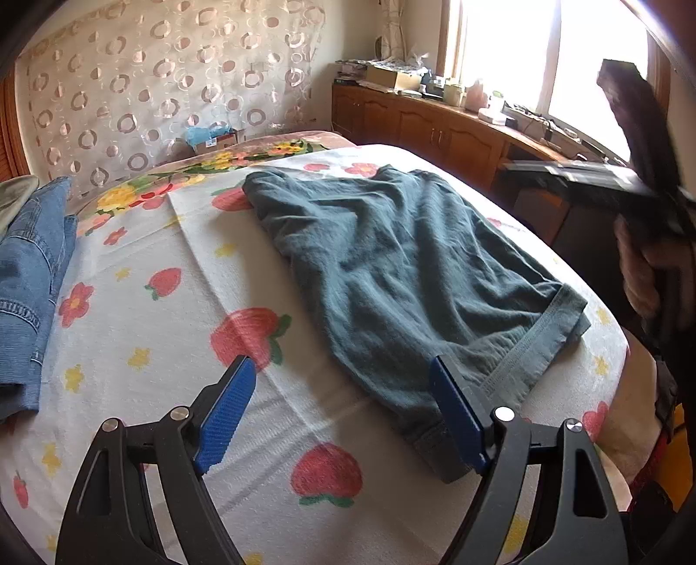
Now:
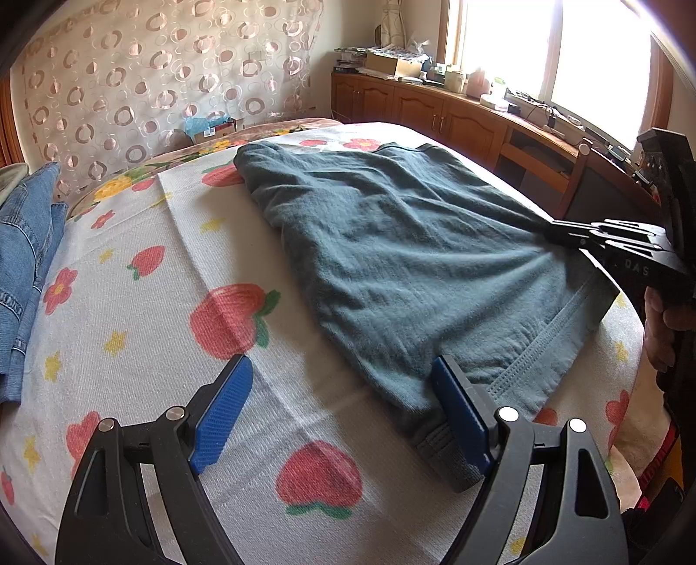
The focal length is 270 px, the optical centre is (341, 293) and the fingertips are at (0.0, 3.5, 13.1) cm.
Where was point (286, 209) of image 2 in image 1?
[294, 240]
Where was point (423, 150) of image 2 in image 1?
[417, 174]
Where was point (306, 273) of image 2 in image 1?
[313, 300]
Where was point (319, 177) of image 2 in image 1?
[322, 205]
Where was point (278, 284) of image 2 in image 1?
[289, 309]
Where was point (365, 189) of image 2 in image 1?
[364, 214]
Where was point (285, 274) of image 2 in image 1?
[295, 300]
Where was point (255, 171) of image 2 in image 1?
[264, 200]
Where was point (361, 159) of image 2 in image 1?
[361, 185]
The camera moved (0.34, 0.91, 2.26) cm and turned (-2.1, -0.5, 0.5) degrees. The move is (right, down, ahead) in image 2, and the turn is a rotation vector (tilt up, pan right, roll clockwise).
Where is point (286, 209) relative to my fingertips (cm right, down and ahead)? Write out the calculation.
Same point in image 1: (294, 240)
Lens distortion: too large to triangulate
Estimated depth ≈ 16.5 cm
Right of the camera ≈ -3.5 cm
Down from the camera ≈ -5.4 cm
Offset = (right, down, depth) − fingertips = (-3.5, -5.4, 16.5) − (0.0, 3.5, 13.1) = (-3.5, -8.9, 3.4) cm
Would closing now pinch that exact spot? no
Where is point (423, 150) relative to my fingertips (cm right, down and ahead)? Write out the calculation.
Same point in image 1: (417, 174)
Lens distortion: too large to triangulate
Estimated depth ≈ 23.9 cm
Right of the camera ≈ 8.4 cm
Down from the camera ≈ -14.6 cm
Offset = (right, down, depth) − fingertips = (8.4, -14.6, 23.9) − (0.0, 3.5, 13.1) = (8.4, -18.1, 10.8) cm
Would closing now pinch that exact spot? no
